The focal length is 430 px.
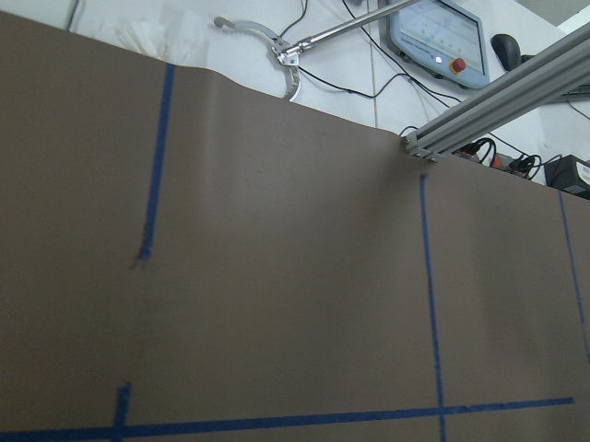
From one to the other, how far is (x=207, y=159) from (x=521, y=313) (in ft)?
1.85

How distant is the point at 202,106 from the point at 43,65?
16.6 centimetres

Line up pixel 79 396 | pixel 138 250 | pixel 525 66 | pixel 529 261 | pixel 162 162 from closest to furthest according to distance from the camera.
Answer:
pixel 79 396, pixel 138 250, pixel 162 162, pixel 525 66, pixel 529 261

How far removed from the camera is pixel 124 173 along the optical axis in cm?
44.3

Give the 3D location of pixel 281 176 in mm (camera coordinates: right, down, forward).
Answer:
(-17, -60, 541)

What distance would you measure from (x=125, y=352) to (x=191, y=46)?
46.6 cm

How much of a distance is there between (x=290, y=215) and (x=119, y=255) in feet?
0.68

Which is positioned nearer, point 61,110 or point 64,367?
point 64,367

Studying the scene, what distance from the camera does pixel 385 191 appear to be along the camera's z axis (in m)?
0.63

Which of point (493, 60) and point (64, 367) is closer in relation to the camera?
point (64, 367)

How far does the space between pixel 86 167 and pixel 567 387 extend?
797 mm

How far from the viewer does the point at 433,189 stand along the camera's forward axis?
68.3cm

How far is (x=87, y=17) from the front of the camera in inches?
22.83

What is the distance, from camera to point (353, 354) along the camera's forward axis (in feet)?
1.71

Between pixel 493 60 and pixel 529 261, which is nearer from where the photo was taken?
pixel 529 261

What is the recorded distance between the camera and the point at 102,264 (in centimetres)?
40.7

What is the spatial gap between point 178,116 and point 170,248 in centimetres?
15.6

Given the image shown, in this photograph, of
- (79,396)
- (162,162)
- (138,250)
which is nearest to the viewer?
(79,396)

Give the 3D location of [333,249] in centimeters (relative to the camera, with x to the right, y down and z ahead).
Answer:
(4.8, 3.3, 55.0)

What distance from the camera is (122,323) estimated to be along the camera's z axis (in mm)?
402

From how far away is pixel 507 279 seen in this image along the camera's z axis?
71.3 cm

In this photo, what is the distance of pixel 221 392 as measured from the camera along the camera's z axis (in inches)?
16.91

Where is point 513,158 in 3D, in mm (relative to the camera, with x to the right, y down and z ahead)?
(502, -149, 985)
